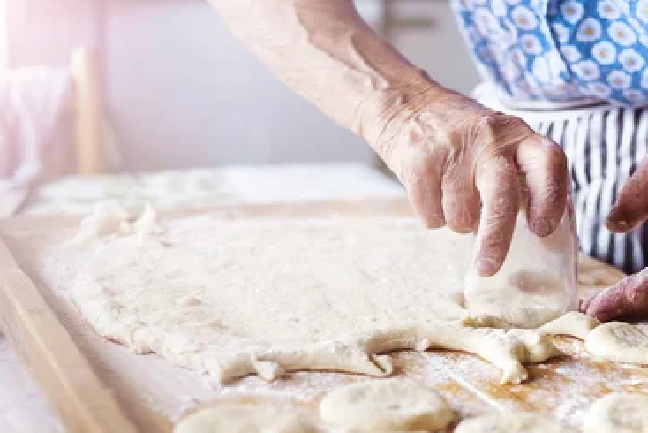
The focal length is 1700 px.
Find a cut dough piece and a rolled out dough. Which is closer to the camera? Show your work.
Cut dough piece: pixel (246, 430), depth ≈ 91.5 cm
Rolled out dough: pixel (290, 297), depth ≈ 111.4 cm
Compare the depths: 91.5 < 111.4
Closer to the camera: cut dough piece
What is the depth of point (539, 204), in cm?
106.4
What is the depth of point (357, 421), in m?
0.929
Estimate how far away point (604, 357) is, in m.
1.036
